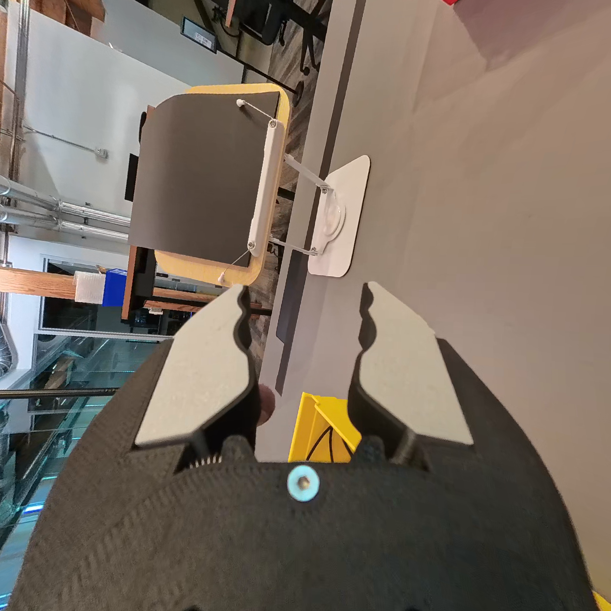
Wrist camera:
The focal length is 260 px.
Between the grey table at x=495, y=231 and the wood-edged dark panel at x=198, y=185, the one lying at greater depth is the wood-edged dark panel.
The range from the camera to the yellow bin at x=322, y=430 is 38.3 centimeters.
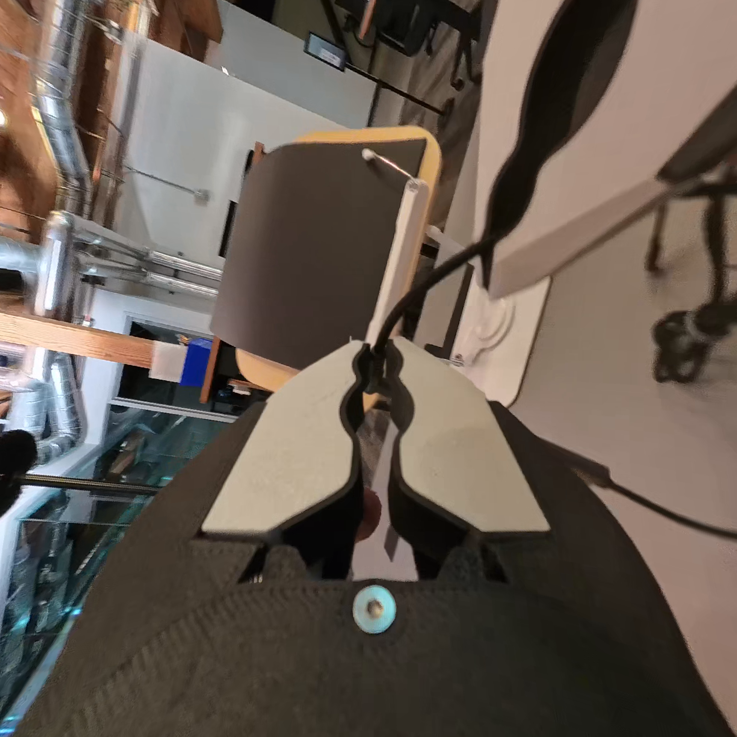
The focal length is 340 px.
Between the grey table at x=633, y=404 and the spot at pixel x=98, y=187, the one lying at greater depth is the spot at pixel x=98, y=187.
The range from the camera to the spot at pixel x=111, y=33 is 280.9 centimeters.
